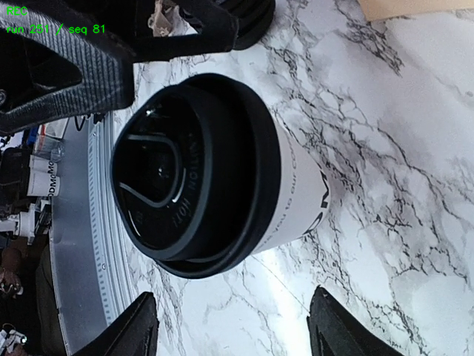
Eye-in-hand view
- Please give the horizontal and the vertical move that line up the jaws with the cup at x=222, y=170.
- Left by 0.1 inches; up by 2.1 inches.
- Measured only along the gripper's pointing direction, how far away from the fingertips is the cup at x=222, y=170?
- Roughly 0.4 inches.
